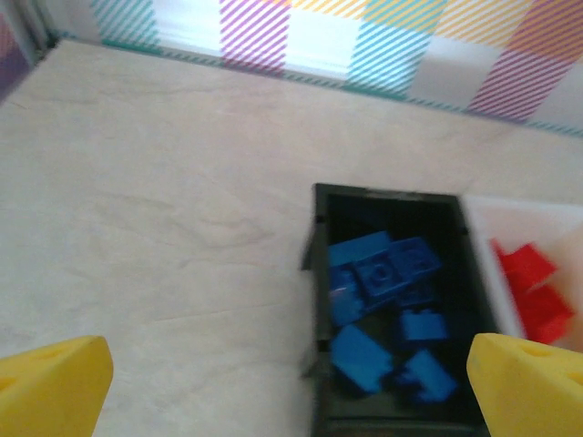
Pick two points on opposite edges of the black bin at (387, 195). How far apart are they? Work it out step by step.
Actual span ≈ 13.2 cm
Edges: (314, 309), (511, 309)
Apparent span = 511 − 314 = 197 px
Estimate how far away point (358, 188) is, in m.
0.278
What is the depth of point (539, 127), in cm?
50.1
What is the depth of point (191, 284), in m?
0.302
